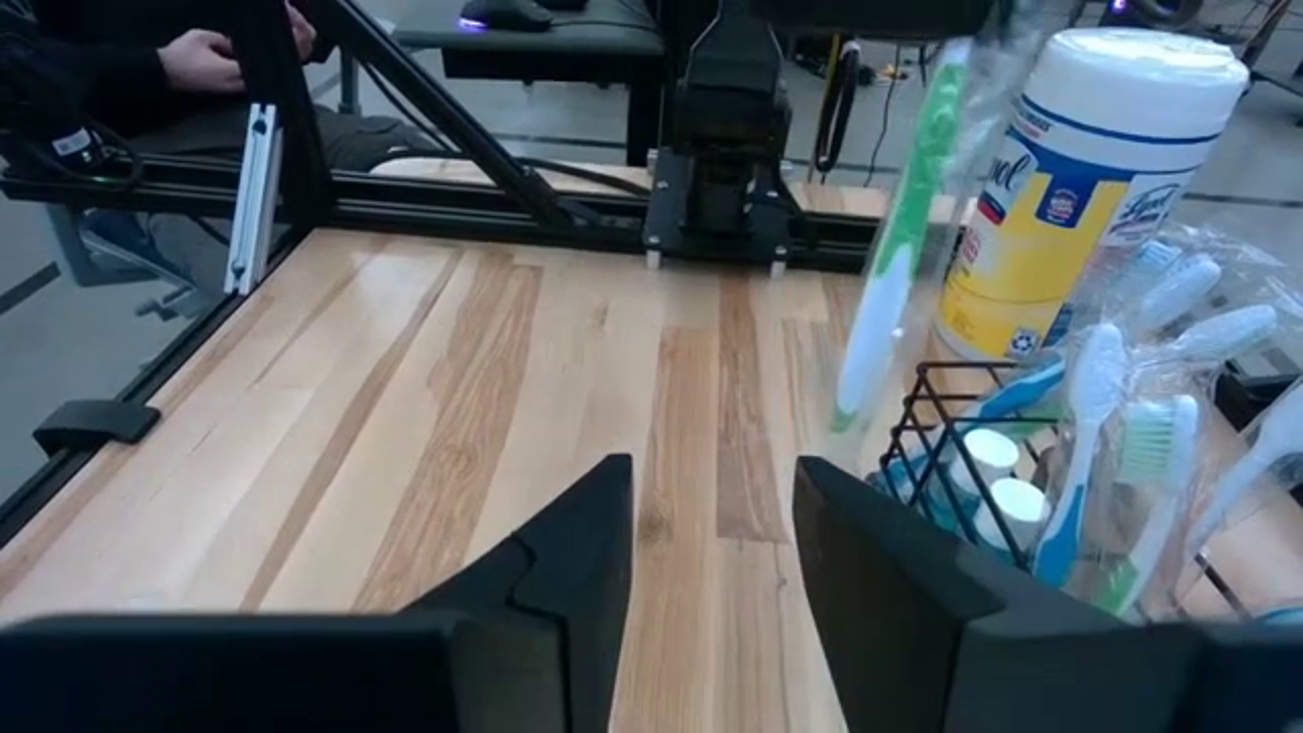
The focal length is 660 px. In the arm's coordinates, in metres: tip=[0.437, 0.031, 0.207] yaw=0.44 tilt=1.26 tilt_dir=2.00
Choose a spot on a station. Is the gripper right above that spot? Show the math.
Station: pixel (957, 459)
Spot straight below the gripper: below the picture
Offset right in the picture ~ 0.131 m
Offset up in the picture ~ 0.133 m
Picture right, in the arm's axes = (cos(yaw), sin(yaw)) = (cos(0.44), sin(0.44)) = (0.905, 0.426)
Picture up, in the arm's axes = (-sin(yaw), cos(yaw)) = (-0.426, 0.905)
Move = offset right * picture right + offset up * picture up = 0.131 * (0.905, 0.426) + 0.133 * (-0.426, 0.905) = (0.062, 0.176) m
Goal = tip + move = (0.437, 0.031) + (0.062, 0.176) = (0.499, 0.207) m
Length of the move = sqrt(0.062**2 + 0.176**2) = 0.187 m
Lined up (within 0.02 m)? 0.187 >= 0.02, so no
